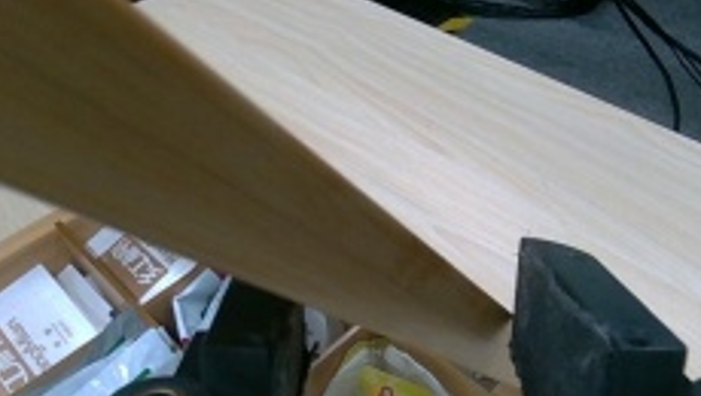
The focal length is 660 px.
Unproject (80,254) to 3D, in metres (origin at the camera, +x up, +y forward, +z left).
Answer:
(-0.025, 0.294, 0.120)

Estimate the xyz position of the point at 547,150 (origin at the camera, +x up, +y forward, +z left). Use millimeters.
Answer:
(30, 431, -127)

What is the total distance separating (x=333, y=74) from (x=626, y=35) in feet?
4.601

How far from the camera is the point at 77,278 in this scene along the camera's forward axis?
0.303 meters

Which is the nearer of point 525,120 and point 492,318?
point 492,318

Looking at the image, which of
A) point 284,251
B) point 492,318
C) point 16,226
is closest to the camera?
point 284,251

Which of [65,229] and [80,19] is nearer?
[80,19]

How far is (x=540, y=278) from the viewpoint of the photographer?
0.090 metres

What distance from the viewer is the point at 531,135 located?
442mm

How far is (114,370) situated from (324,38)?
375 mm

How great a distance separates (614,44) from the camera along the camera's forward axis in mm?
1654

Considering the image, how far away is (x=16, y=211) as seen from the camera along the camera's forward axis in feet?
1.369

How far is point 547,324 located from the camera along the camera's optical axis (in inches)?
3.46

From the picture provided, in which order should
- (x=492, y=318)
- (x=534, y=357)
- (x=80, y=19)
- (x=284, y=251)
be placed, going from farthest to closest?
(x=492, y=318), (x=534, y=357), (x=284, y=251), (x=80, y=19)

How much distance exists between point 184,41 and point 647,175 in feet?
1.213

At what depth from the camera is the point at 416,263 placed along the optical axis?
86 mm

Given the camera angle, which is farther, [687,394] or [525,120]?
[525,120]

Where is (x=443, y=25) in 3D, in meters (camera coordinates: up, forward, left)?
(0.448, 1.767, -0.243)

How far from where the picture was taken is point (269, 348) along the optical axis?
71 mm

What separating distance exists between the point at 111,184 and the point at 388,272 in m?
0.041

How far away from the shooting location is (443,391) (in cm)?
23.6

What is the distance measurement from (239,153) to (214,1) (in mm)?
583

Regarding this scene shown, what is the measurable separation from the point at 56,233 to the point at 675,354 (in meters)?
0.284
